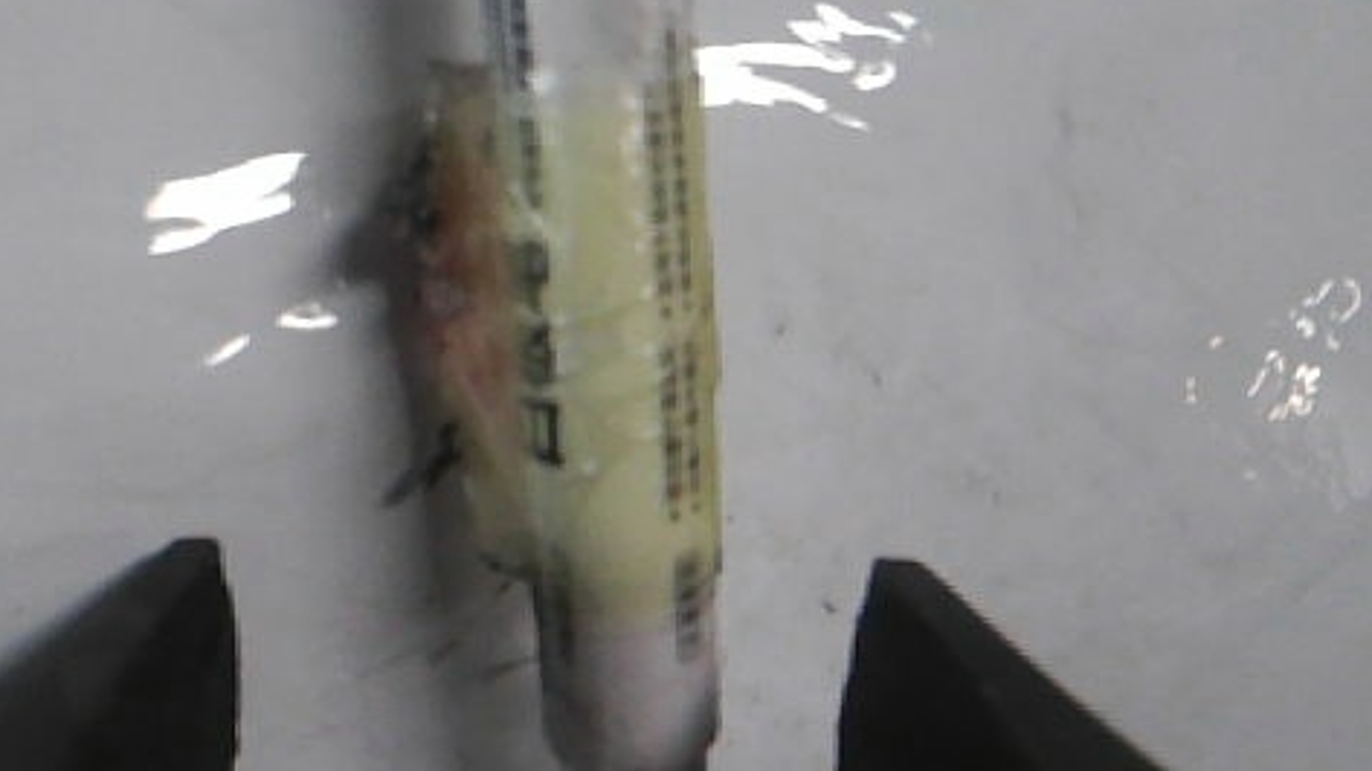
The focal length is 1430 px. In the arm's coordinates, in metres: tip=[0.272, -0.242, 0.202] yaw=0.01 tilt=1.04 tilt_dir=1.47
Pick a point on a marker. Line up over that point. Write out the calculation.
Marker: pixel (572, 242)
Where the gripper would land: (539, 655)
Error right in the picture ~ -0.004 m
Error up in the picture ~ 0.022 m
Picture right, in the arm's axes = (cos(yaw), sin(yaw)) = (cos(0.01), sin(0.01)) = (1.000, 0.010)
Picture up, in the arm's axes = (-sin(yaw), cos(yaw)) = (-0.010, 1.000)
Move = error right * picture right + error up * picture up = -0.004 * (1.000, 0.010) + 0.022 * (-0.010, 1.000) = (-0.004, 0.022) m
Goal = tip + move = (0.272, -0.242) + (-0.004, 0.022) = (0.268, -0.220) m
Length of the move = sqrt((-0.004)**2 + 0.022**2) = 0.022 m
Lined up before moving (within 0.02 m)? 0.022 >= 0.02, so no
